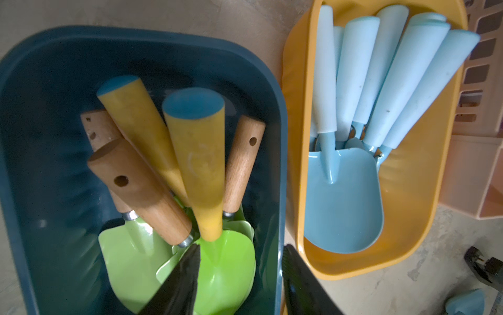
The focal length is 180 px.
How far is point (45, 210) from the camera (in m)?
0.11
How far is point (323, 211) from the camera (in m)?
0.16
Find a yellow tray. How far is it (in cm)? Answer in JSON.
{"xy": [411, 173], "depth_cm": 19.7}
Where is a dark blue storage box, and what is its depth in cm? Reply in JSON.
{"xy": [56, 201], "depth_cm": 11.8}
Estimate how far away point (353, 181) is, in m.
0.15
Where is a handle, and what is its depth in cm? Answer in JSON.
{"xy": [116, 163], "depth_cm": 9.4}
